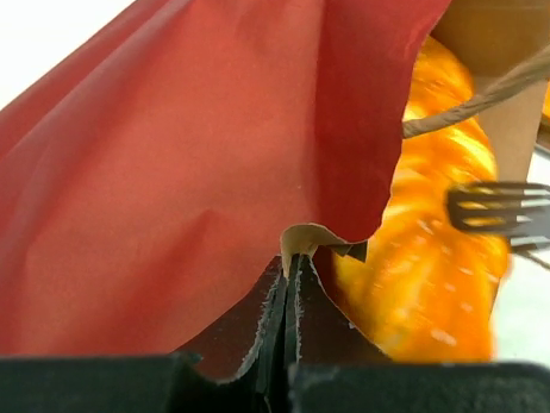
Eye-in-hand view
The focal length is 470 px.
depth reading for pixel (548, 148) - 45 centimetres
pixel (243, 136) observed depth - 17 centimetres
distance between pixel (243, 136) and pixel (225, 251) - 4 centimetres
